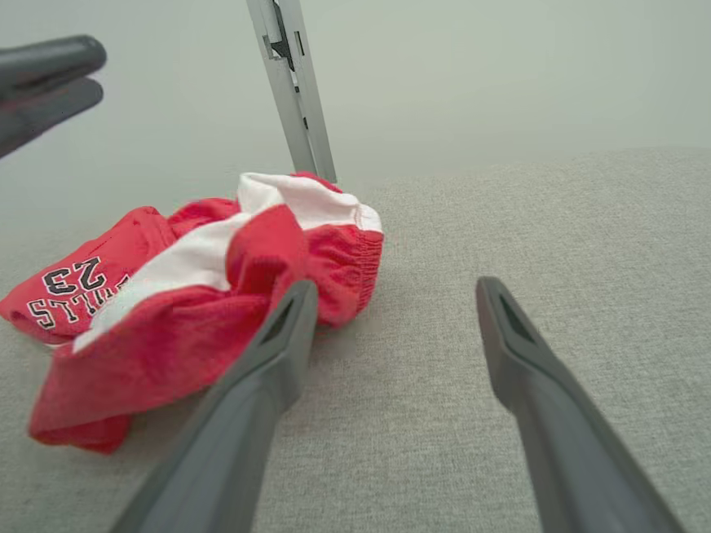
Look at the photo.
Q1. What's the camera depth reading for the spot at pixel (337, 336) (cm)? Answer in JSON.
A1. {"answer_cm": 24.3}

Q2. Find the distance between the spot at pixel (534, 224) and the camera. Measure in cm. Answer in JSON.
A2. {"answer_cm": 30.5}

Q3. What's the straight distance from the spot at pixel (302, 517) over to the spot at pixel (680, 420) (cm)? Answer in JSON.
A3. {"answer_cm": 17.2}

